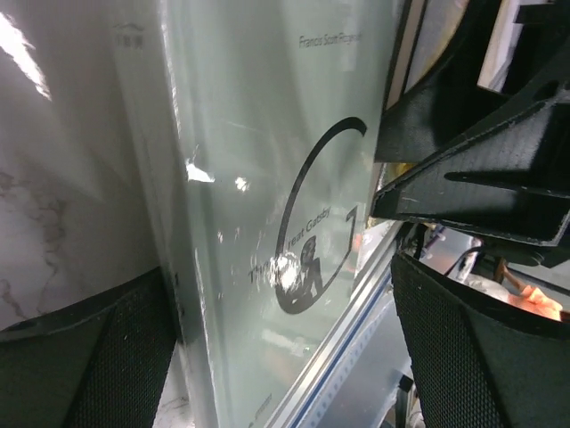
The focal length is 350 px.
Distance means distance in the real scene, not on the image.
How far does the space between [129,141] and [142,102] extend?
26 millimetres

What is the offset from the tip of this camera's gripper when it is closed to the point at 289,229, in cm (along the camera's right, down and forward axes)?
(0.2, -1.2, 0.7)

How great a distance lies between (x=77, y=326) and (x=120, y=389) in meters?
0.026

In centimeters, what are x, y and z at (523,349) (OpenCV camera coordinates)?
(4.2, 2.4, 6.2)

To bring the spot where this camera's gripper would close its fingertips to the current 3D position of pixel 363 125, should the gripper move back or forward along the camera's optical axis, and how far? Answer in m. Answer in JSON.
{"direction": "forward", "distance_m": 0.049}

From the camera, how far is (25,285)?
0.337ft

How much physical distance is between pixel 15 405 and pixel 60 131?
0.069m

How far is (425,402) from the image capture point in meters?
0.108

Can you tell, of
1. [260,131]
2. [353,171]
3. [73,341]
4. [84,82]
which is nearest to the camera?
[73,341]

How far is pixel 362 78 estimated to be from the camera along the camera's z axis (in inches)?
7.02

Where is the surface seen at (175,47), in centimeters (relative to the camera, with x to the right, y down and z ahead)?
(-2.8, -4.1, 8.4)

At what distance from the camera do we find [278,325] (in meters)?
0.177

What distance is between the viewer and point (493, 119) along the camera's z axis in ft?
0.471

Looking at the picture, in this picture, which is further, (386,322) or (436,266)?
(436,266)

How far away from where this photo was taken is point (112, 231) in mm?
119

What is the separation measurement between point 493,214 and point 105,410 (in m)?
0.169

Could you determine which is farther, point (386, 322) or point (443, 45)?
point (386, 322)

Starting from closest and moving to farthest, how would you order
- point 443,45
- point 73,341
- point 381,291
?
point 73,341 < point 443,45 < point 381,291

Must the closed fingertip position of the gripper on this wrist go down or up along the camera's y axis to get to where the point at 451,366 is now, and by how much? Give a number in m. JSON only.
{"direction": "down", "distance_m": 0.021}

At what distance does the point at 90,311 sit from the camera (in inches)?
3.36

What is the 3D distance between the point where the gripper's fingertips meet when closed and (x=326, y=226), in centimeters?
4.8

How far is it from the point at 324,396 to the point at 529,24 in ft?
1.152

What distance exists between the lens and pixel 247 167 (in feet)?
0.391

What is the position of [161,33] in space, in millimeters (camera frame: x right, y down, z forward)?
(-30, -42, 81)

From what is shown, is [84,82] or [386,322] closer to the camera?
[84,82]

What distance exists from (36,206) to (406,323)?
0.407 feet

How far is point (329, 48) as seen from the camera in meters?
0.142
